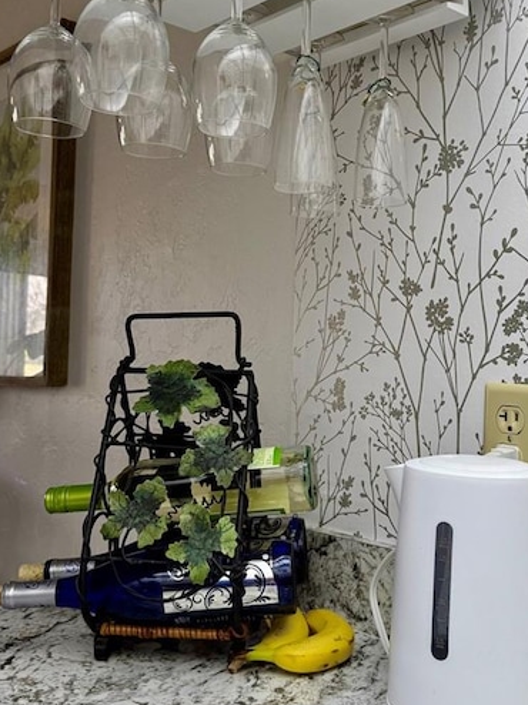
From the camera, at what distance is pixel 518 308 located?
3.04 ft

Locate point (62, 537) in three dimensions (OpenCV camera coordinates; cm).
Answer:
(-40, 36, 169)

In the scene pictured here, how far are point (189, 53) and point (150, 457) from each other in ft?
2.48

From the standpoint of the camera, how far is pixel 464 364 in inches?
38.8

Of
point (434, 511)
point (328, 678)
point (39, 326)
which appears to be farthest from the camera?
point (39, 326)

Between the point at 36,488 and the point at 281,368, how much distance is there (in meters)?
0.81

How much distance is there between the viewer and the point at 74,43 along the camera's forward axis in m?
0.76

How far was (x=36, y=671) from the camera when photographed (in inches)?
35.6

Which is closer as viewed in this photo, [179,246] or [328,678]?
[328,678]

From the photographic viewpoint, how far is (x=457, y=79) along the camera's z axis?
3.30ft

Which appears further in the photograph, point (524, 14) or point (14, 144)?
point (14, 144)

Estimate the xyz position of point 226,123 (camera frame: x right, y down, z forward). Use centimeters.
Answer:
(-4, -23, 82)

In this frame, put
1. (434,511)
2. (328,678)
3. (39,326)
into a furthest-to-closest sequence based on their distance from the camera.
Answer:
1. (39,326)
2. (328,678)
3. (434,511)

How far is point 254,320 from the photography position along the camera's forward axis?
129cm

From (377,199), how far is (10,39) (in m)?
1.48

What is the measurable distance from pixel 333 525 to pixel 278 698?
0.33m

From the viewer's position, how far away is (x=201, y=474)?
901 mm

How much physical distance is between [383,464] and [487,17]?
57 cm

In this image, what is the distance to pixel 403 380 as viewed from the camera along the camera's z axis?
41.7 inches

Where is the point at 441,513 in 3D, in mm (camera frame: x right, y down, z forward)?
(158, 142, 745)

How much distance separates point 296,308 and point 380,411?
23cm

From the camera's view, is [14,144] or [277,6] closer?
[277,6]

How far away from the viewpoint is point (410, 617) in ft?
2.49
